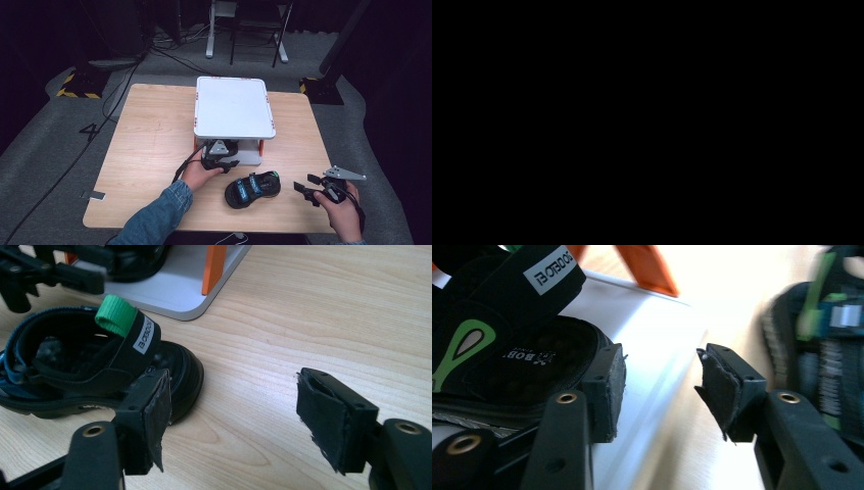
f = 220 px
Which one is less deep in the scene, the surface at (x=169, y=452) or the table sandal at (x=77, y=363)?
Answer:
The surface at (x=169, y=452)
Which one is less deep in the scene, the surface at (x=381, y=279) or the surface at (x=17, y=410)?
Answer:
The surface at (x=17, y=410)
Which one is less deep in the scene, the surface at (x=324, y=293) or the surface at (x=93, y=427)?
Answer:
The surface at (x=93, y=427)
